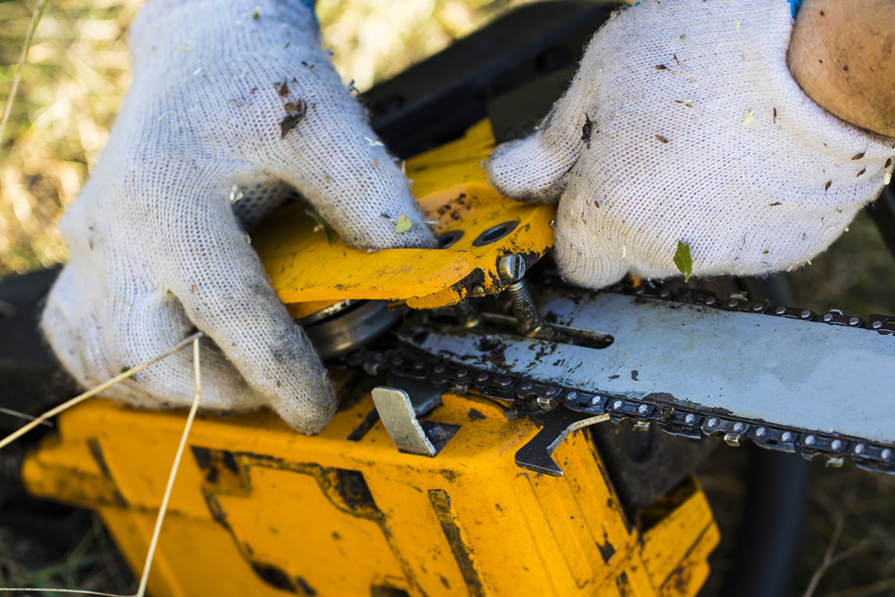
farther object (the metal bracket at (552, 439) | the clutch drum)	the clutch drum
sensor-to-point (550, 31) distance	56.6cm
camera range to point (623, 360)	38.9cm
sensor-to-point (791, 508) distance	58.3cm
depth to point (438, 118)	56.9cm
